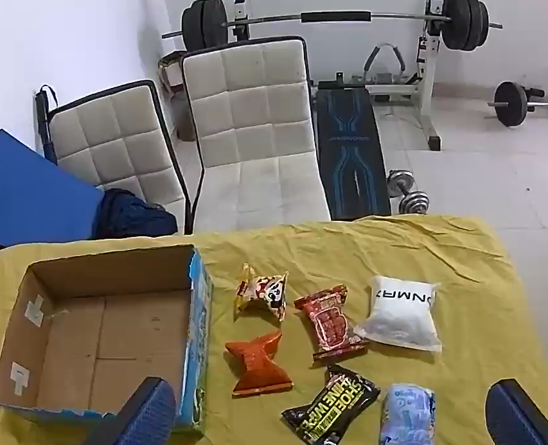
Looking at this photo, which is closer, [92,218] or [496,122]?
[92,218]

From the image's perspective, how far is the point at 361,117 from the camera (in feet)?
6.35

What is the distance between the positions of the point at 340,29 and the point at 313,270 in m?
1.84

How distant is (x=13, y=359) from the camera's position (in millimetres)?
541

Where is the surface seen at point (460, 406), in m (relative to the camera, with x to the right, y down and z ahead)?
(0.244, 0.241, 0.438)

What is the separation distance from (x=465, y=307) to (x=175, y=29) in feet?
7.29

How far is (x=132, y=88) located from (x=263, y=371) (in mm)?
932

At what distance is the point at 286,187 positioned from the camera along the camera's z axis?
4.145ft

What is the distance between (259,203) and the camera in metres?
1.23

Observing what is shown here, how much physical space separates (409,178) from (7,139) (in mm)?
1596

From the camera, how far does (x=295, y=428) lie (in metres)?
0.46

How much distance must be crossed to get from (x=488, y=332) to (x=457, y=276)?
0.364ft

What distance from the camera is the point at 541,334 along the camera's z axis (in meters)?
1.20

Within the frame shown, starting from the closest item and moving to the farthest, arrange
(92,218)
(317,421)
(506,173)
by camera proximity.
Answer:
(317,421), (92,218), (506,173)

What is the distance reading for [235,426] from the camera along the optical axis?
477 millimetres

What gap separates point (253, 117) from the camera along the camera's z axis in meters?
1.30

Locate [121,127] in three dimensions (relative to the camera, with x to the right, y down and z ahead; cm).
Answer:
(-48.1, -30.5, 115.0)

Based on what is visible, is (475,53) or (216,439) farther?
(475,53)

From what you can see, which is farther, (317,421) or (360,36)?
(360,36)

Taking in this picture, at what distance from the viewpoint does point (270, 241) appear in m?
0.69

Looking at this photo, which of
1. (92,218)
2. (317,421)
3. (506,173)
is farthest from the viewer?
(506,173)

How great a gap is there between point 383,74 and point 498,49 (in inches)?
30.37

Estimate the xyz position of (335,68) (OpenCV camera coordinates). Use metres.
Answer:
(0.339, -0.928, 2.208)
